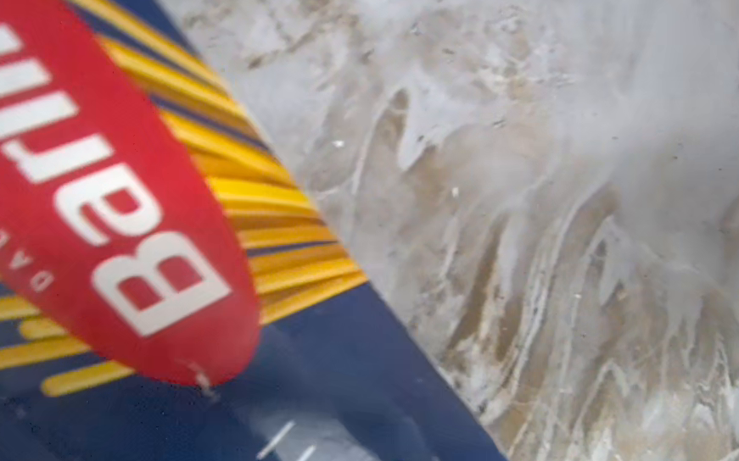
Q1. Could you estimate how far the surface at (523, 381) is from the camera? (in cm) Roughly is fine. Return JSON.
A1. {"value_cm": 18}

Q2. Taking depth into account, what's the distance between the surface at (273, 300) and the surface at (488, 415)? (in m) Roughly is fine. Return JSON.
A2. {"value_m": 0.10}

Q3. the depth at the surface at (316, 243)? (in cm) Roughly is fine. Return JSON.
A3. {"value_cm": 11}

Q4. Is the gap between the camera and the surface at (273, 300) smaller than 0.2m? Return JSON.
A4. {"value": true}

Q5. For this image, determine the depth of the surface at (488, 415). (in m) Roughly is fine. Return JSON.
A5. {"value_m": 0.17}

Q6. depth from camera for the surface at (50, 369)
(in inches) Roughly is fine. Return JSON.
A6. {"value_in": 3}

